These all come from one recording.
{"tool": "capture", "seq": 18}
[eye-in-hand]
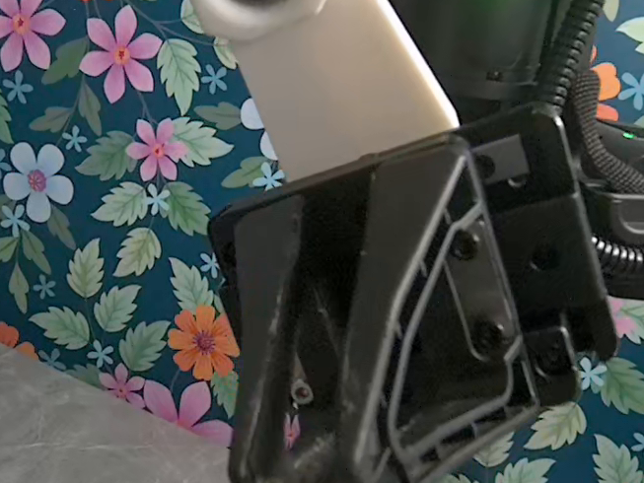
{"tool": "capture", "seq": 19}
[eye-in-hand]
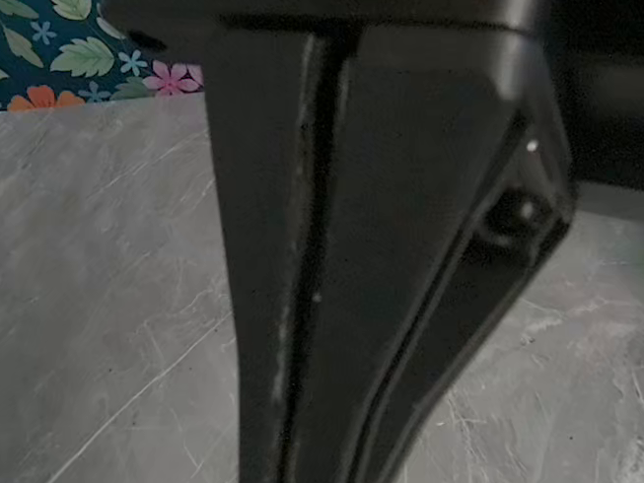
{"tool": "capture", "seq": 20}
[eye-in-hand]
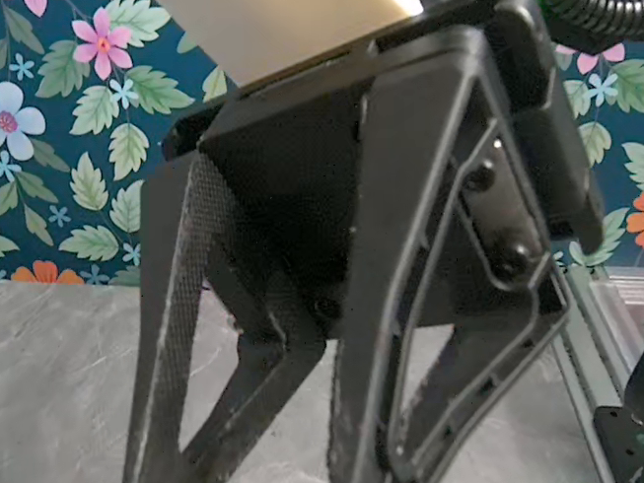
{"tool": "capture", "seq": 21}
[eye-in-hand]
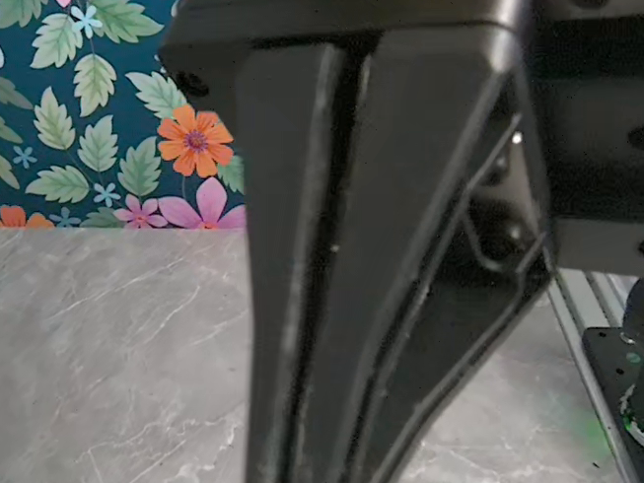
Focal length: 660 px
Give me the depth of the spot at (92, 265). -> About 67.4 centimetres.
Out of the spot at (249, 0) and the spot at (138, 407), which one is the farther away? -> The spot at (138, 407).
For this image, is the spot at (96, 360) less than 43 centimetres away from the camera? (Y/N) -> N.
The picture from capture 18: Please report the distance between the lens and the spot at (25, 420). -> About 63.8 centimetres.
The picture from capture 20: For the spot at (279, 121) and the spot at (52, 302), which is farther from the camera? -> The spot at (52, 302).
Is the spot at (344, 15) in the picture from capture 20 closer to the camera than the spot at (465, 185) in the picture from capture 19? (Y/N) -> N.
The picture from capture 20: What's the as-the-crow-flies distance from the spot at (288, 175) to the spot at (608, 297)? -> About 68.5 centimetres.
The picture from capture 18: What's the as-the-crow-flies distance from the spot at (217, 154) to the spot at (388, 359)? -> About 62.5 centimetres.
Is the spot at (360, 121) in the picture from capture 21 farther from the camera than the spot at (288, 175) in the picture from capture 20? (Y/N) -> N.
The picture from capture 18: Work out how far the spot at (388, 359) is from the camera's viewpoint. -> About 12.6 centimetres.
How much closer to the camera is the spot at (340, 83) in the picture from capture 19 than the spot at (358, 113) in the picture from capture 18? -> 9.8 centimetres.
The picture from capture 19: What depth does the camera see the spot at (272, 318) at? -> About 9.3 centimetres.
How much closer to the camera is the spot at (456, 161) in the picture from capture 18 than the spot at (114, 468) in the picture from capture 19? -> 28.2 centimetres.
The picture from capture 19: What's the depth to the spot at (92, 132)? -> About 67.1 centimetres.
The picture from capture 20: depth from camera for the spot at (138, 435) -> About 12.1 centimetres.
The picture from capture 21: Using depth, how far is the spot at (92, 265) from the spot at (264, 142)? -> About 60.8 centimetres.
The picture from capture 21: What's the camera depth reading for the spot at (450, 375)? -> About 12.8 centimetres.
